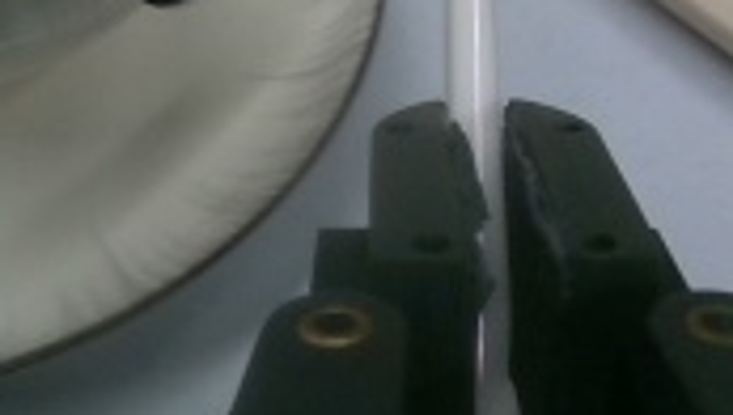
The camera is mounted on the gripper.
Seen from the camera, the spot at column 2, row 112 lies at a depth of 18.6 centimetres.
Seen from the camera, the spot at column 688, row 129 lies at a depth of 20.6 centimetres.
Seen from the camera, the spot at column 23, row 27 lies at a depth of 13.9 centimetres.
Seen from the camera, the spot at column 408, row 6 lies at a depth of 21.3 centimetres.
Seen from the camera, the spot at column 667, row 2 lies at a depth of 21.3 centimetres.
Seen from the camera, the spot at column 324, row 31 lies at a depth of 18.1 centimetres.
